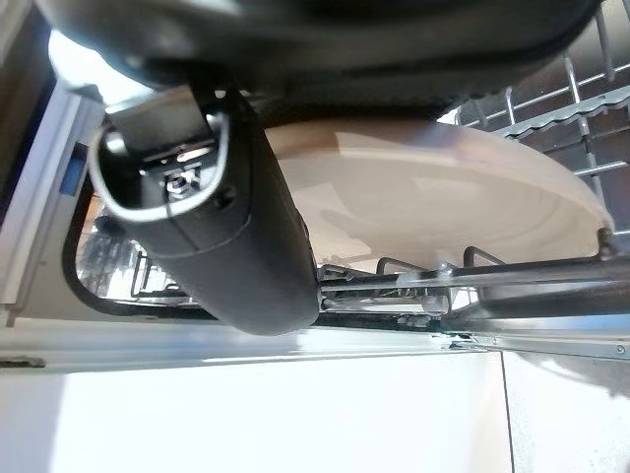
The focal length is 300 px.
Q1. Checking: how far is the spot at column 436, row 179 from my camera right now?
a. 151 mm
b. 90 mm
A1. b

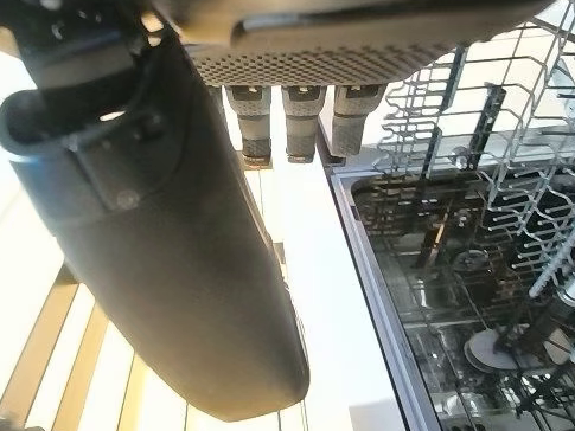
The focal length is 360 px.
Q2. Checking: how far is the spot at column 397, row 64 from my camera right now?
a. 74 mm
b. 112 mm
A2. a

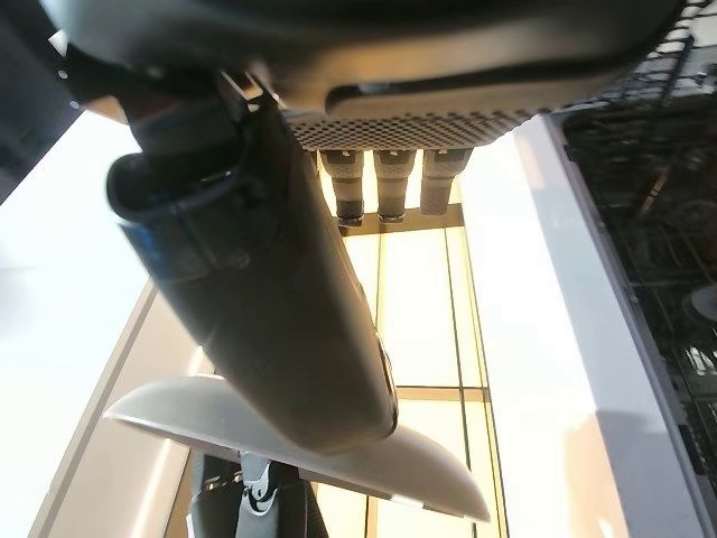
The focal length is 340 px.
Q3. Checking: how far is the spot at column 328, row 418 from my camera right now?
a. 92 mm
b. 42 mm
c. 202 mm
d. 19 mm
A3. a

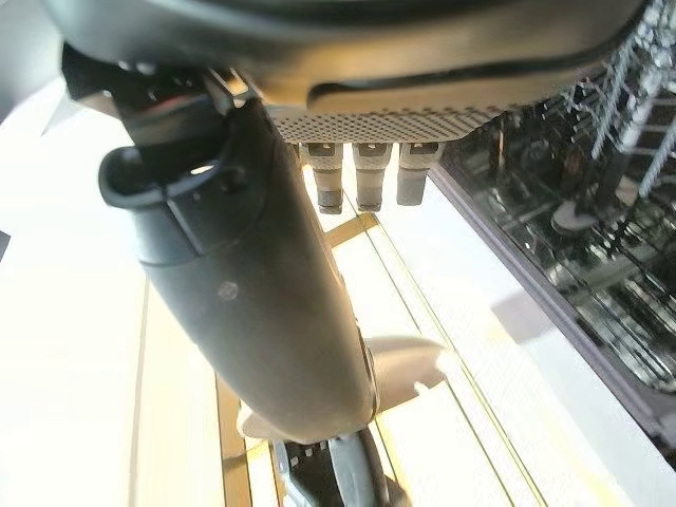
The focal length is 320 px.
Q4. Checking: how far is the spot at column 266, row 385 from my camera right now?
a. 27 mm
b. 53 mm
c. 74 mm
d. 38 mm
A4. c

